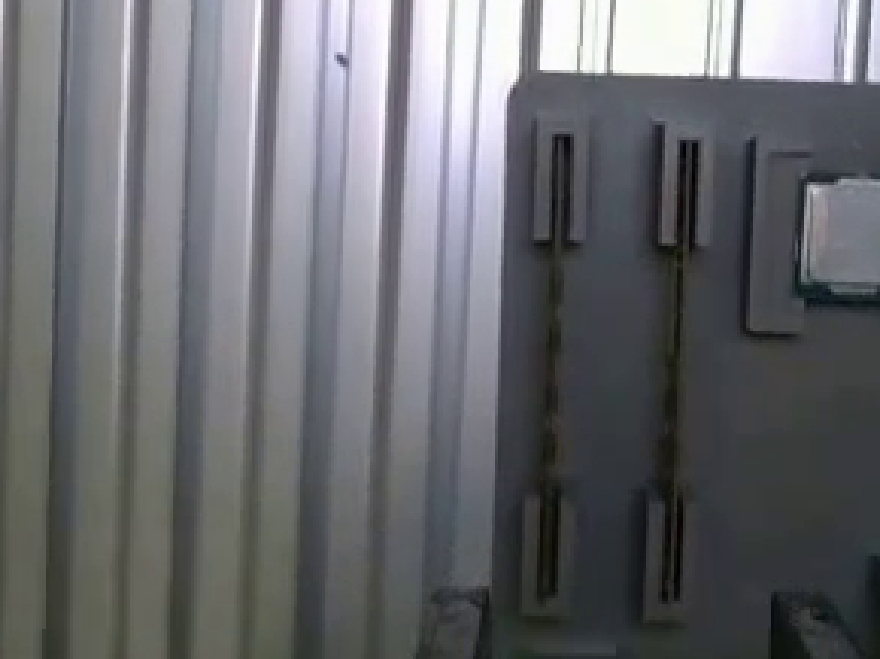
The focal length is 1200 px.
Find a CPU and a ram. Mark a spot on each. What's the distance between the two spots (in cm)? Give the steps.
CPU: at (857, 241), depth ≈ 35.1 cm
Ram: at (672, 393), depth ≈ 36.3 cm
Gap across the image ≈ 7.0 cm
Depth gap = 36.3 - 35.1 = 1.2 cm
Distance = sqrt(gap across the image^2 + depth gap^2) = sqrt(7.0^2 + 1.2^2) = 7.1 cm
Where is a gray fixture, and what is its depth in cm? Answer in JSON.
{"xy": [817, 454], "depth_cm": 36.6}
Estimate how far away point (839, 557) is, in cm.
36.8
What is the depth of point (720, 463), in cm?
36.7
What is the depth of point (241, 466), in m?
0.372
